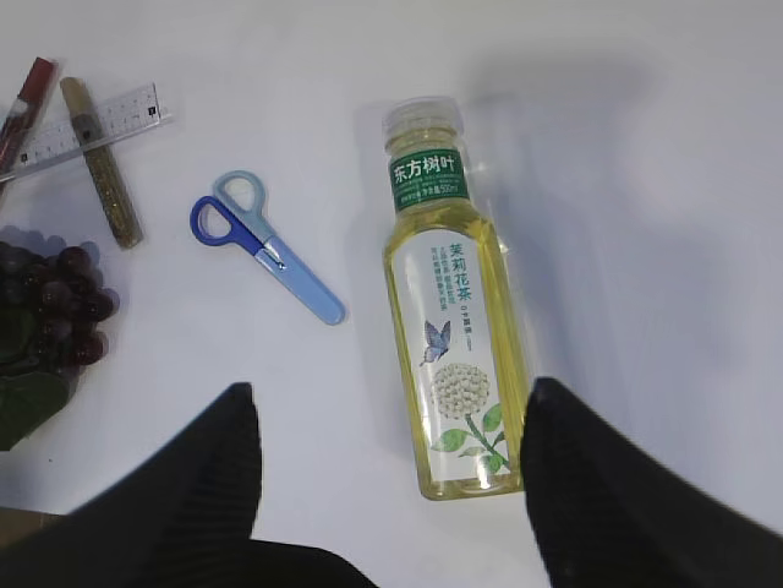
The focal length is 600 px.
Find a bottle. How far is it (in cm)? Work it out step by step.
Position in the image: (447, 281)
Opposite edges: (419, 100), (483, 495)
Apparent size = sqrt((483 - 419)^2 + (495 - 100)^2) = 400 px
Actual size: about 20.1 cm
Distance from the camera = focal length * actual size / apparent size = 600 * 20.1 / 400 = 30.1 cm
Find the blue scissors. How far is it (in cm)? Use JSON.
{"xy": [251, 232], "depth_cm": 37.9}
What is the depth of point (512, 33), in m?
0.36
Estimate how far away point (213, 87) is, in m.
0.40
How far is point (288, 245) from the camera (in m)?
0.38
